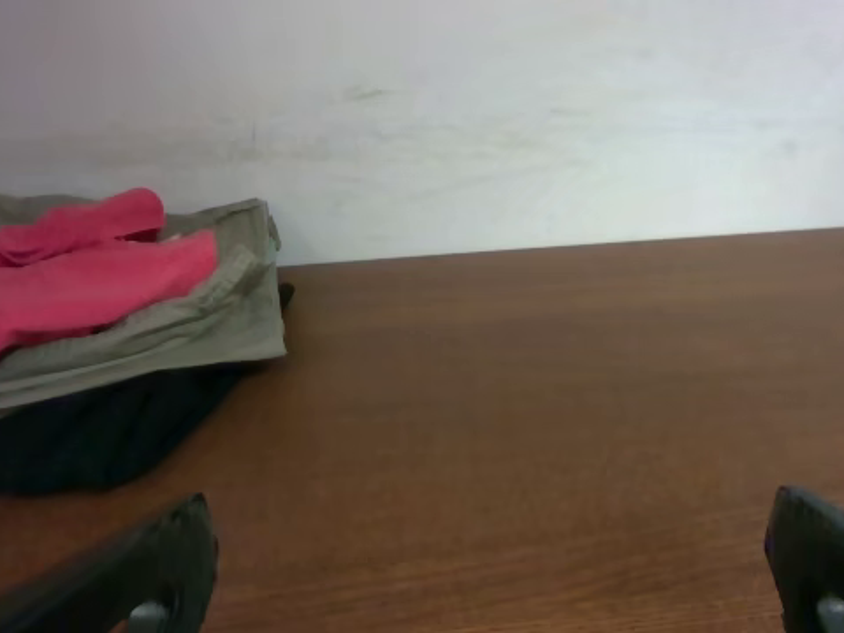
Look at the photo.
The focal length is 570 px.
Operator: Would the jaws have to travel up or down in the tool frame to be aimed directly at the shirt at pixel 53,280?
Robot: down
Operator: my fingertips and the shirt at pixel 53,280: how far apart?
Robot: 426 mm
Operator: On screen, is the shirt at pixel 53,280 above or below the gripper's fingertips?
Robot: above
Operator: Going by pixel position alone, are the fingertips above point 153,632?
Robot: yes
